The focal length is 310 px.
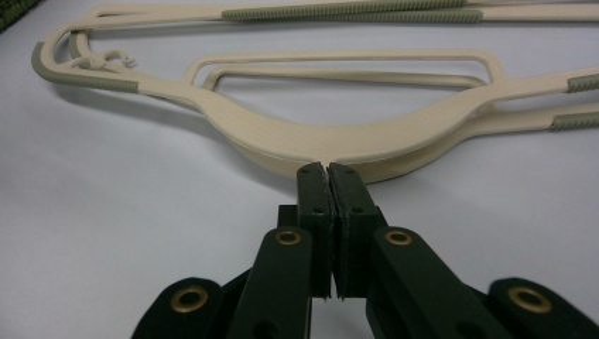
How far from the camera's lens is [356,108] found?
160mm

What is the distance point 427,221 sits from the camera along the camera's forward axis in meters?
0.126

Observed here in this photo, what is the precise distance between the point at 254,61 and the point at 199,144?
0.213ft

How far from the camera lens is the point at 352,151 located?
108 millimetres

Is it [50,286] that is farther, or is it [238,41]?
[238,41]

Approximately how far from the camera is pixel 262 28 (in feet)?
0.667

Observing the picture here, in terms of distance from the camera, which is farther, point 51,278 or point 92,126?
point 92,126

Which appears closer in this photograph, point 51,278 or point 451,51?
point 51,278

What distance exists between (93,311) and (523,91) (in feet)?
0.649

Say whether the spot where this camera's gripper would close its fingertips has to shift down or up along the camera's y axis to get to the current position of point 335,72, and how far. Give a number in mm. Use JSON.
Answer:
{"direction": "up", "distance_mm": 60}

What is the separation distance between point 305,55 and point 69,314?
0.172m

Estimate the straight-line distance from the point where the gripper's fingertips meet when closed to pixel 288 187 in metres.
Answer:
0.028

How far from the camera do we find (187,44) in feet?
0.677

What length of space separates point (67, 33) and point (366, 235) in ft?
0.893

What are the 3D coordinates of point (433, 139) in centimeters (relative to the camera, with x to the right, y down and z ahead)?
(4.7, -1.1, 10.8)

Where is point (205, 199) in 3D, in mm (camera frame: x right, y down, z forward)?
(-44, 15, 146)

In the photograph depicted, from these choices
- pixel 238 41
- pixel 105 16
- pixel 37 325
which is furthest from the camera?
pixel 105 16

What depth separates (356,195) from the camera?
81 millimetres

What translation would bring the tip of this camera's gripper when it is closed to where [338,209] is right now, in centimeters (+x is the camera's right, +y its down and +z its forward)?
(0.1, 0.4, -3.3)

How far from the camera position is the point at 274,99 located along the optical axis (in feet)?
0.561

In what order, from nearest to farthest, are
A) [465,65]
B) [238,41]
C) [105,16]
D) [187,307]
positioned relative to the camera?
[187,307] < [465,65] < [238,41] < [105,16]

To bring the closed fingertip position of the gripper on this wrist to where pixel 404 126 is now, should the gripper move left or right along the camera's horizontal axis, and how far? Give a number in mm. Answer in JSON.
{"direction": "right", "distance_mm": 30}

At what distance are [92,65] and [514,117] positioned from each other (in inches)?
9.72

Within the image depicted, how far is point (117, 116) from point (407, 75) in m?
0.168

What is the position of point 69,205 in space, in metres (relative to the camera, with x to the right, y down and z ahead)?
(-0.117, 0.019, 0.155)

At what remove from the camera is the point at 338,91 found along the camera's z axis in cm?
16.7

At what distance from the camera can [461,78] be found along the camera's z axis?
156 mm
